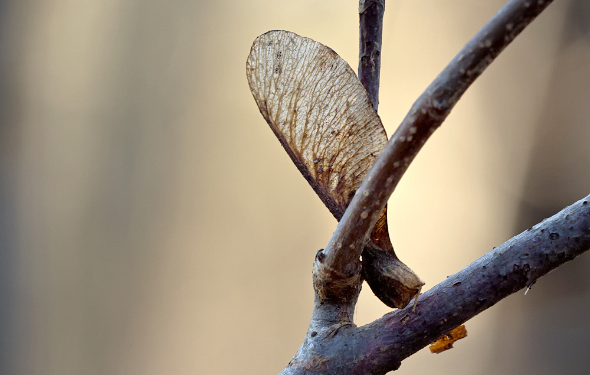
Query: The papery wing membrane at (317,112) is how far from the camera, in mm? Reply in plain English.
Result: The photo places the papery wing membrane at (317,112) at a depth of 57 millimetres.
Query: Measure the width of the papery wing membrane at (317,112) from the image. Use mm. Reply in plain English.
Result: Measured across, the papery wing membrane at (317,112) comes to 10 millimetres.
Query: what depth is the orange bark fragment at (448,339) at
Use mm. Reply in plain English.
Result: From the lens, the orange bark fragment at (448,339) is about 65 millimetres away.
